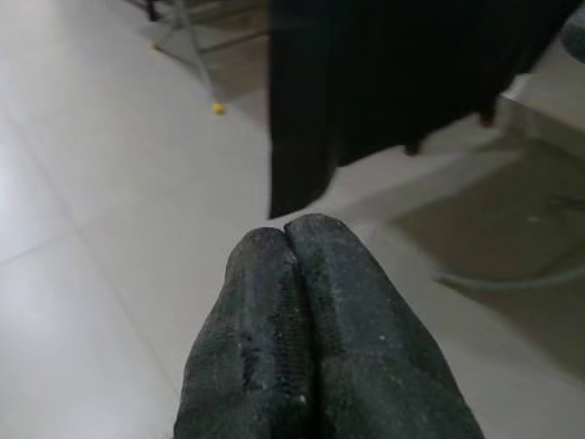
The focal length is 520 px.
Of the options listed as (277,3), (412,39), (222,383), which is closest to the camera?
(222,383)

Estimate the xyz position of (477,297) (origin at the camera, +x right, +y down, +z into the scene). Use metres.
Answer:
(0.344, 0.144, 1.013)

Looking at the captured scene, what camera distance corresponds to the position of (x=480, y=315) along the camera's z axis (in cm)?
98.3

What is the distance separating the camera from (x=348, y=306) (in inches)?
2.74

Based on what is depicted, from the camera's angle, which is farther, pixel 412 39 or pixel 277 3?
pixel 412 39

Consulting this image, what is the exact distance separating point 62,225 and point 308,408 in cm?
119.5

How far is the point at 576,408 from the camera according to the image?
2.895 feet

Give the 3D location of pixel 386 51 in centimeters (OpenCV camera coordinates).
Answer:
(14.7, -26.1, 81.7)

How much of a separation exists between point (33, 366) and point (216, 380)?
3.168ft

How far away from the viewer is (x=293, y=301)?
0.07 metres

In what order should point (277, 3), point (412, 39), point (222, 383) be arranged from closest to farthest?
point (222, 383), point (277, 3), point (412, 39)

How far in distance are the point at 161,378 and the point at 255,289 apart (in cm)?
88.1

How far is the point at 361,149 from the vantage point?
96.5 cm

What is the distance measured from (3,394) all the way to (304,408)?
966 mm

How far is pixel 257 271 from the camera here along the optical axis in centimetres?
7.6

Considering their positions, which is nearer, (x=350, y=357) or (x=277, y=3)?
(x=350, y=357)

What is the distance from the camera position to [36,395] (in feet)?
2.81

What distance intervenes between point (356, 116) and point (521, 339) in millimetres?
482

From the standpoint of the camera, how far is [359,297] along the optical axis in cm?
7.1

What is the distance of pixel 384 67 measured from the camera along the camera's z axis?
0.84m

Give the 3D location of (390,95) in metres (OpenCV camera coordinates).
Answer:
(0.169, -0.213, 0.906)

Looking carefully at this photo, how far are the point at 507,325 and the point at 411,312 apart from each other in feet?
3.22

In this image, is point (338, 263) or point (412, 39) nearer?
point (338, 263)
